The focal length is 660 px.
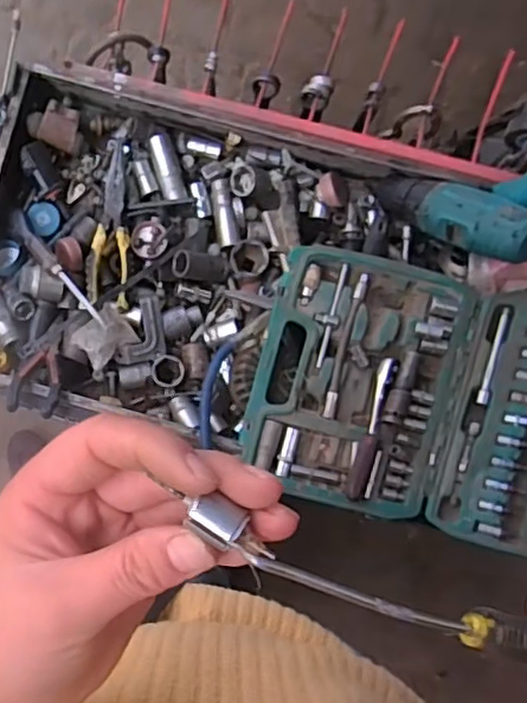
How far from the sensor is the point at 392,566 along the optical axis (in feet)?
4.546

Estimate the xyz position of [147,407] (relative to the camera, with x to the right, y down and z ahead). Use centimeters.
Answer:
(-13.8, 7.1, 73.7)

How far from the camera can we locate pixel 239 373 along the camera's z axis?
70.7cm

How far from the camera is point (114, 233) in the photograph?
0.741 metres

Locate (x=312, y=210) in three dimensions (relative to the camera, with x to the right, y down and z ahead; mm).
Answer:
(41, -144, 795)

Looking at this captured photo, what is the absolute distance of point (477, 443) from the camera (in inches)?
27.26

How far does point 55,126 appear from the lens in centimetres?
75.0

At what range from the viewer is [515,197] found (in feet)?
2.398

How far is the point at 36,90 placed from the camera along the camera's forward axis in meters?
0.748

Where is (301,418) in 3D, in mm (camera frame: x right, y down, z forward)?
(30, 76, 685)

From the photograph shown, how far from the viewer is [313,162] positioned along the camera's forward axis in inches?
31.23

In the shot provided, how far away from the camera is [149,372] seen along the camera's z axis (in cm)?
72.9
